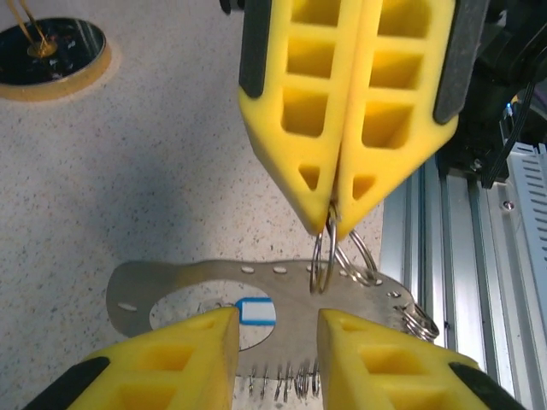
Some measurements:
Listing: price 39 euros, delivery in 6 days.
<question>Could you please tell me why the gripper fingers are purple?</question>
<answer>They are actually yellow.</answer>
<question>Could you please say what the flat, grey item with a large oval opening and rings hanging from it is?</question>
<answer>It appears to be a metal holder for rings or small hooks.</answer>
<question>Is point (x=402, y=372) or the rail @ (x=478, y=256) the nearer one?</question>
<answer>point (x=402, y=372)</answer>
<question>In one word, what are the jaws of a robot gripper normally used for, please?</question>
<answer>Grasping</answer>
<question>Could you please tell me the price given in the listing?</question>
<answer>The price given is 39 euros.</answer>
